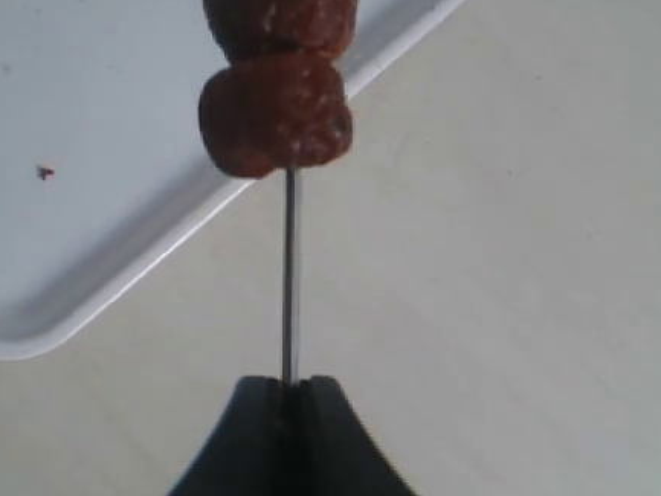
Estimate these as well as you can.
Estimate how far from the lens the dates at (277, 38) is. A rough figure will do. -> 10 cm
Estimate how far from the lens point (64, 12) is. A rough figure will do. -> 28 cm
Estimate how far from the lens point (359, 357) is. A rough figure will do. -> 29 cm
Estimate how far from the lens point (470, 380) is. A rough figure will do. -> 30 cm
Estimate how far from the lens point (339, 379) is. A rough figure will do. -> 29 cm
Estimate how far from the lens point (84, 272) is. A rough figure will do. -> 27 cm
